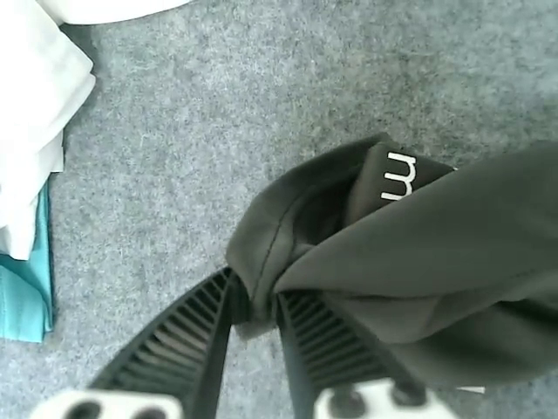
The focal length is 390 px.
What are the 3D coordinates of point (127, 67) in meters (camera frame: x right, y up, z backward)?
(-0.078, 0.074, -0.205)

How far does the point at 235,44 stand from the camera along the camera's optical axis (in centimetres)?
20.3

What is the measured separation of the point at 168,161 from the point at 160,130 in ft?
0.06

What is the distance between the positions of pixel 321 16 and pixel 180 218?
12.7 cm

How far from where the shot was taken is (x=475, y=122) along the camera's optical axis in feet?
0.66

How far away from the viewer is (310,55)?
202 mm

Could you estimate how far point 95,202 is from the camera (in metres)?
0.21

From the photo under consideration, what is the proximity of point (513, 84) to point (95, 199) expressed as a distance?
224mm

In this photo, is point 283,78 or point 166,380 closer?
point 166,380

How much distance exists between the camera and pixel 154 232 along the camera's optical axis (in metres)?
0.21

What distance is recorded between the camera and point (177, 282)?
215mm

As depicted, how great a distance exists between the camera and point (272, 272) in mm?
130

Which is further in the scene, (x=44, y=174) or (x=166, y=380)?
(x=44, y=174)

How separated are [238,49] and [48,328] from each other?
0.590 feet

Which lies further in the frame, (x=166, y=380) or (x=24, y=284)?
(x=24, y=284)

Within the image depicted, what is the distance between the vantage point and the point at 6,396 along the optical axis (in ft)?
0.74

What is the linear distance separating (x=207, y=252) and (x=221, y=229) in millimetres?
15

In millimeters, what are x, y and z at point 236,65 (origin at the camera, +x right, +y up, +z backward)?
(-21, 75, -204)

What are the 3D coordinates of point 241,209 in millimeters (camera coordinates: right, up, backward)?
(-19, 0, -210)

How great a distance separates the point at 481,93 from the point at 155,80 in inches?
6.57

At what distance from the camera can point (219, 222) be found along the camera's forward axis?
0.693 ft
